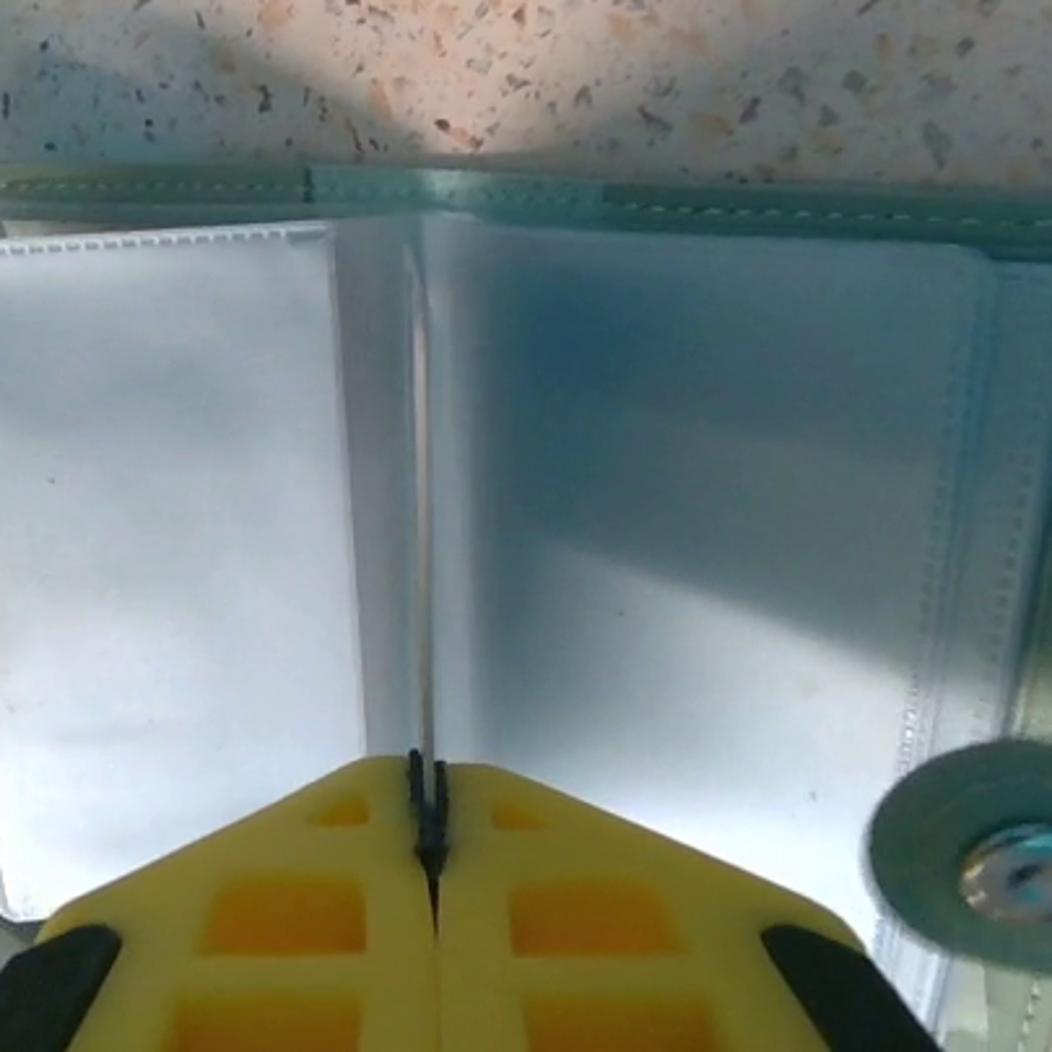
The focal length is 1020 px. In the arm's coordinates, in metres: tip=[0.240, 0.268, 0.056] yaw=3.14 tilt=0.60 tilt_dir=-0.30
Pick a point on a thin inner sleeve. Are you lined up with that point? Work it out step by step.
Thin inner sleeve: at (536, 559)
Going straight down, the gripper lands at: (618, 637)
Gap right in the image ≈ -0.011 m
Gap up in the image ≈ 0.007 m
Image right, in the arm's axes = (cos(yaw), sin(yaw)) = (cos(3.14), sin(3.14)) = (-1.000, 0.002)
Image up, in the arm's axes = (-sin(yaw), cos(yaw)) = (-0.002, -1.000)
Move = gap right · image right + gap up · image up = -0.011 · (-1.000, 0.002) + 0.007 · (-0.002, -1.000) = (0.011, -0.007) m
Target = tip + move = (0.240, 0.268) + (0.011, -0.007) = (0.251, 0.261) m
Distance to move = √(0.011² + (-0.007)²) = 0.013 m
Lined up (within 0.02 m)? 0.013 < 0.02, so yes
